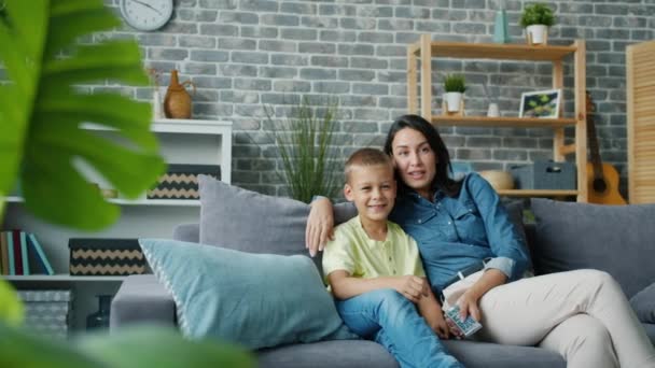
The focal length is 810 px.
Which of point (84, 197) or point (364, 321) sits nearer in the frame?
point (84, 197)

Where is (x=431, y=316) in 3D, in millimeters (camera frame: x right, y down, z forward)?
(296, 379, 2311)

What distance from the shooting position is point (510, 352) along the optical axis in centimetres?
218

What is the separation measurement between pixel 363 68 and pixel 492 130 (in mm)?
863

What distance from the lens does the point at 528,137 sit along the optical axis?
4.86m

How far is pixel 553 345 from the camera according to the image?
223 centimetres

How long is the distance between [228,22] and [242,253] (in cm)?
256

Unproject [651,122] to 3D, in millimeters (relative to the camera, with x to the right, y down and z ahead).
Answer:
(1808, -346, 4531)

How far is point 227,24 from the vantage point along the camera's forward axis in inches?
180

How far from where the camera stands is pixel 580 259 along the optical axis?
2.86 meters

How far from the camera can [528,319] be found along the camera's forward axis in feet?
7.45

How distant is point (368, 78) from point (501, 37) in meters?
0.78

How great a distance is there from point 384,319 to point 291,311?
247 mm

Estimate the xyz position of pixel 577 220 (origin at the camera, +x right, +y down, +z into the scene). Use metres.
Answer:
(0.90, 0.13, 2.92)

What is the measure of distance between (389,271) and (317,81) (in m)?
2.33

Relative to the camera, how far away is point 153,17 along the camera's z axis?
14.7ft

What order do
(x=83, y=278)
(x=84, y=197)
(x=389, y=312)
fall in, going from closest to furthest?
(x=84, y=197)
(x=389, y=312)
(x=83, y=278)

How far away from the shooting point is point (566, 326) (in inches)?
87.3

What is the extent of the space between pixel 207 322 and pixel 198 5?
286cm

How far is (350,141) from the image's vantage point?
183 inches

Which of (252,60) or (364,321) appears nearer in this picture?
(364,321)

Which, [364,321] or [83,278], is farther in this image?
[83,278]

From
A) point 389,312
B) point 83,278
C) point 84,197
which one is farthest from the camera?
point 83,278
